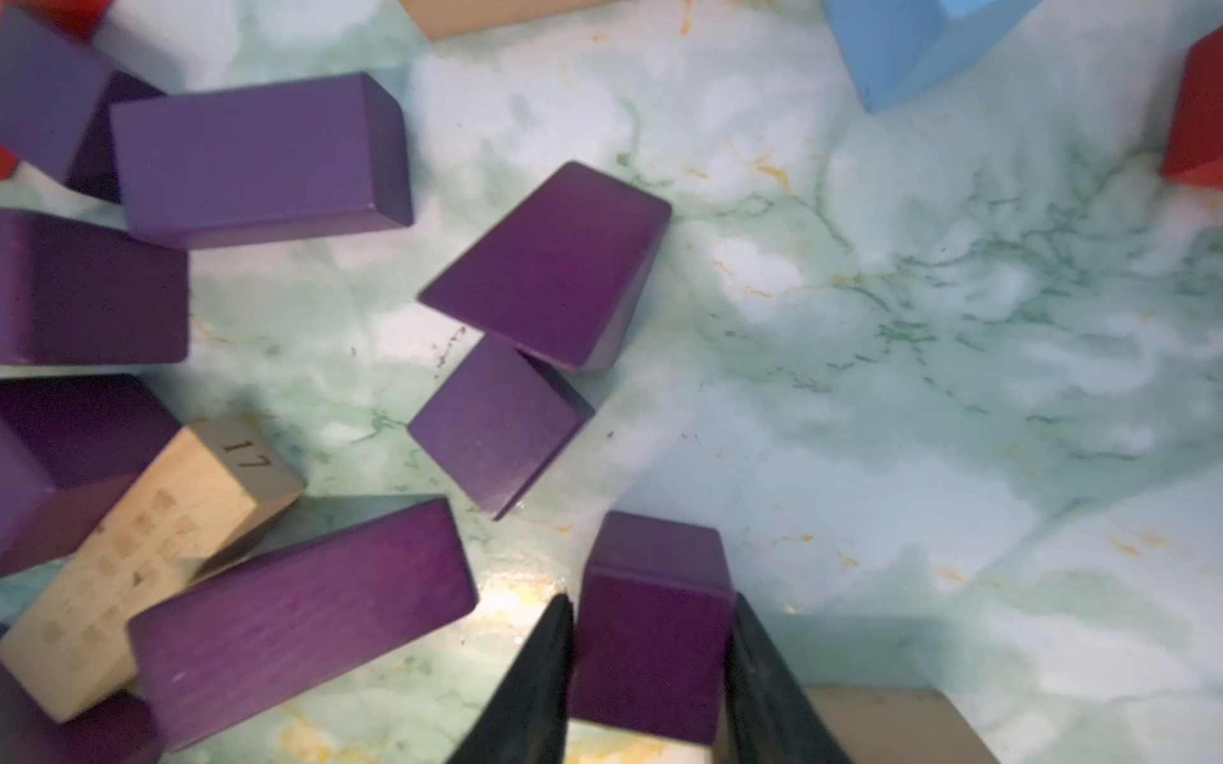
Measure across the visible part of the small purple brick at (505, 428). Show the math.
Real span ≈ 3.0 cm
Opposite edges: (448, 379), (548, 465)
Span in the image = √((548 − 448)² + (465 − 379)²) = 132 px
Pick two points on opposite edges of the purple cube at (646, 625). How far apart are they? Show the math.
Real span ≈ 2.8 cm
Opposite edges: (579, 615), (728, 638)
Span in the image = √((728 − 579)² + (638 − 615)²) = 151 px
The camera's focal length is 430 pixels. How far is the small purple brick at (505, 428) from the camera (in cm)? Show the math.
Depth = focal length × real span / span in the image = 430 × 3.0 / 132 = 9.8 cm
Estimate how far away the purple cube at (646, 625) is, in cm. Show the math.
Depth = focal length × real span / span in the image = 430 × 2.8 / 151 = 8.0 cm
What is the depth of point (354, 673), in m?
0.115
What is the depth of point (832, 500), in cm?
10.9
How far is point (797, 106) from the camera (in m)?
0.107
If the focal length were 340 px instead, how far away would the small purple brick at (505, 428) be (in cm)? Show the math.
Depth = focal length × real span / span in the image = 340 × 3.0 / 132 = 7.7 cm
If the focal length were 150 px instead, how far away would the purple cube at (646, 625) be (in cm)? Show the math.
Depth = focal length × real span / span in the image = 150 × 2.8 / 151 = 2.8 cm
